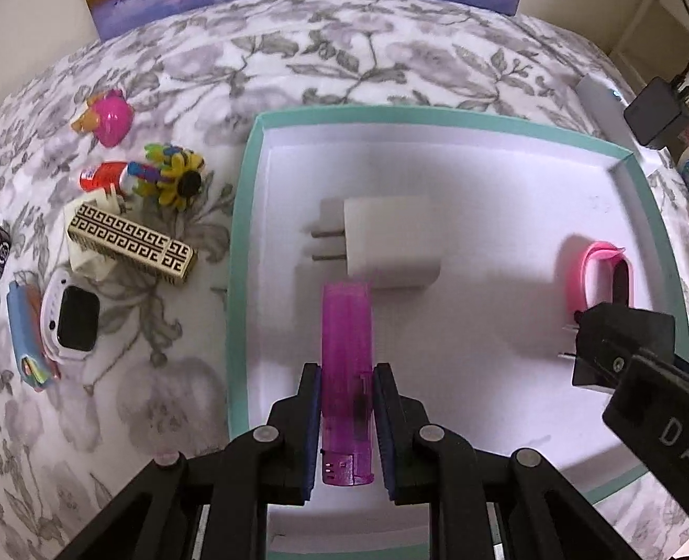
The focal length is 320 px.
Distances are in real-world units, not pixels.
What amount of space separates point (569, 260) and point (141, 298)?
0.26 meters

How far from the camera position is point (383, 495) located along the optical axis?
0.13m

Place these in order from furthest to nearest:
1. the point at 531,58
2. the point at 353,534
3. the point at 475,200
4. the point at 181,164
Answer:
the point at 531,58 > the point at 475,200 > the point at 181,164 > the point at 353,534

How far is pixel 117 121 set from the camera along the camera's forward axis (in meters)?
0.18

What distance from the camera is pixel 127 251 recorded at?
0.14 meters

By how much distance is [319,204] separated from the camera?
6.90 inches

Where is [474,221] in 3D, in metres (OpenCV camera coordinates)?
(0.075, -0.034, 0.173)

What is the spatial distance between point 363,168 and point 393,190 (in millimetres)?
23

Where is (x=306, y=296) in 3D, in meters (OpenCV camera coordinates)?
(-0.019, 0.008, 0.160)

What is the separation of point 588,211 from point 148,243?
0.28 m

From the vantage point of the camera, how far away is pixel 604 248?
157 mm

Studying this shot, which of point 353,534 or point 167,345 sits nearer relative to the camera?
point 353,534

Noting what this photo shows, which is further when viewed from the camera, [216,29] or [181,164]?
[216,29]

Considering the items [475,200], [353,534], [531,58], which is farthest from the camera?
[531,58]

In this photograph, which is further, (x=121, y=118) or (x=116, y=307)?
(x=121, y=118)

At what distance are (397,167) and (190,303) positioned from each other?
14.2 centimetres

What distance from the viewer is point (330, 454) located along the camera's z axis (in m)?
0.11

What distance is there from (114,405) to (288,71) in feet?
0.87

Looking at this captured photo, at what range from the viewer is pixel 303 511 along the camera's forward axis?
0.13m

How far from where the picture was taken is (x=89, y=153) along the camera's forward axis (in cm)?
19.8

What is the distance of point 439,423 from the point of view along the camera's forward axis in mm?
141

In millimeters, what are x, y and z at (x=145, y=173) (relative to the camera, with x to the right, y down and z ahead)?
(-112, -61, 149)

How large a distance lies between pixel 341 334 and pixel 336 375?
0.050 ft
